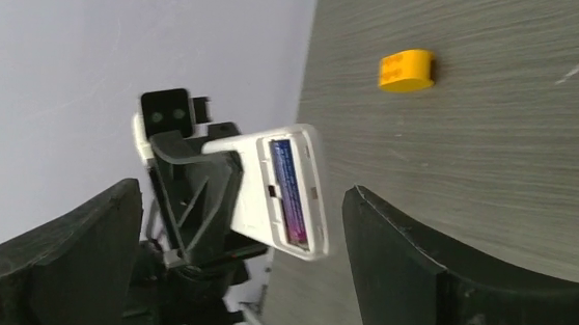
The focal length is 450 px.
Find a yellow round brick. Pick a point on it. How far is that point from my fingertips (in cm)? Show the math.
Where the fingertips would meet: at (241, 193), depth ≈ 14.9 cm
Yellow round brick: at (405, 68), depth ≈ 47.1 cm
Ahead = object depth − fingertip depth = 47.1 − 14.9 = 32.2 cm
Right of the fingertips ≈ 16.5 cm
Down from the fingertips ≈ -9.5 cm
Distance = √(ahead² + right² + down²) = √(32.2² + 16.5² + (-9.5)²) = 37.4 cm
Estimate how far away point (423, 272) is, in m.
0.08
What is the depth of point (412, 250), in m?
0.09
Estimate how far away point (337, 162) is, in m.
0.61
